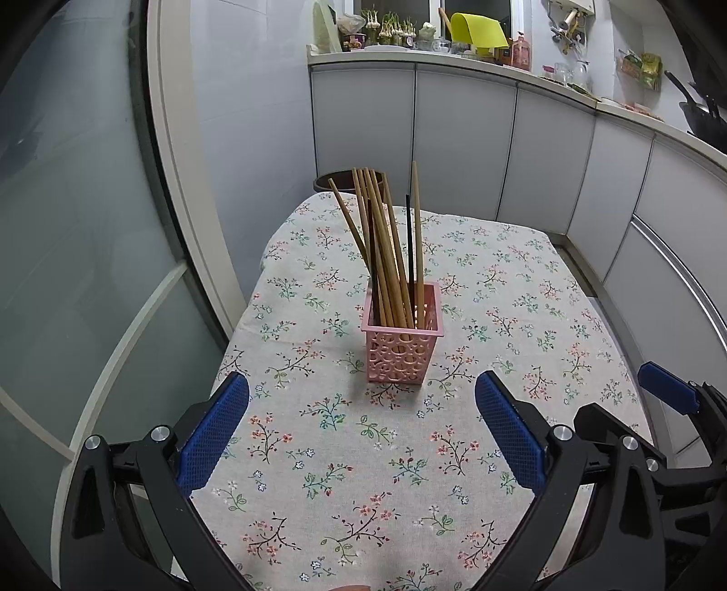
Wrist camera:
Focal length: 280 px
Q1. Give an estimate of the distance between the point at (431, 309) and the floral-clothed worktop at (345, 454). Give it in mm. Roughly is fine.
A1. 179 mm

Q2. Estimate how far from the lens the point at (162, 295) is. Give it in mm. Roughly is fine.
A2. 251 mm

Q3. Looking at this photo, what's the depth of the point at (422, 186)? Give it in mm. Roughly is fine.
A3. 1082 mm

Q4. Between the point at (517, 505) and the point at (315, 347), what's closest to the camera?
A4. the point at (517, 505)

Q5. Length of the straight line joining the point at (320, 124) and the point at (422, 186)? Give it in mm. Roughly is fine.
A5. 493 mm

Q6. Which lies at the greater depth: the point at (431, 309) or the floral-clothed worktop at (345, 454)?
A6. the point at (431, 309)

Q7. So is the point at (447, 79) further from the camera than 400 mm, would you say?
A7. yes

